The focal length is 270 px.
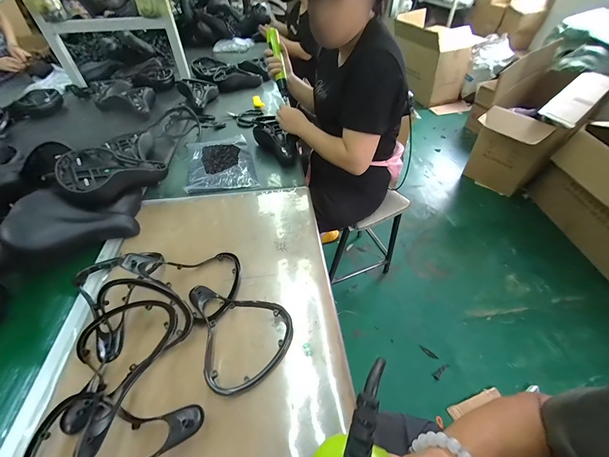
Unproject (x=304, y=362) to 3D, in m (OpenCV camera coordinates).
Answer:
(0.000, 0.243, 0.486)

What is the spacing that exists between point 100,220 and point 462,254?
1.704 m

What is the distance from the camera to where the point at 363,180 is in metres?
0.893

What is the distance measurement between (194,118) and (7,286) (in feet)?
2.444

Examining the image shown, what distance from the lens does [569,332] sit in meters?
1.264

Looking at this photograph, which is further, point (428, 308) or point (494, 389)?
point (428, 308)

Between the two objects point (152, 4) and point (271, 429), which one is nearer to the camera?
point (271, 429)

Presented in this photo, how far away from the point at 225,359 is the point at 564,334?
1583 mm

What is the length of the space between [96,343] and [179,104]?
43.16 inches

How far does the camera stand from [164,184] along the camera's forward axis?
0.861 metres

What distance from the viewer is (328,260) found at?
132.1 centimetres

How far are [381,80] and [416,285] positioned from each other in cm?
107.5

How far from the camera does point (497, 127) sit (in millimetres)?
1775

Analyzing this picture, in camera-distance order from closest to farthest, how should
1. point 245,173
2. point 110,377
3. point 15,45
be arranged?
point 110,377 → point 245,173 → point 15,45

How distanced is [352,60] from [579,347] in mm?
1564

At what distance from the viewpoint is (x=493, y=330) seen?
125.1 centimetres

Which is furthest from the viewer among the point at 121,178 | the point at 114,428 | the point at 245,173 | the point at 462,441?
the point at 245,173

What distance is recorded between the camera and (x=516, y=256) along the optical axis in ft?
5.169

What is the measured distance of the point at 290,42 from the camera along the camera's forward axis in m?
1.774

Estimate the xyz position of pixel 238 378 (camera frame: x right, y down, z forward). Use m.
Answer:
(-0.113, 0.258, 0.462)

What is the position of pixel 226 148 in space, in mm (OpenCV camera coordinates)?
(-280, -289, 961)

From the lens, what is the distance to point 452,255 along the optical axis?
5.088ft

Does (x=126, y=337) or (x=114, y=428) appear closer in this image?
(x=114, y=428)
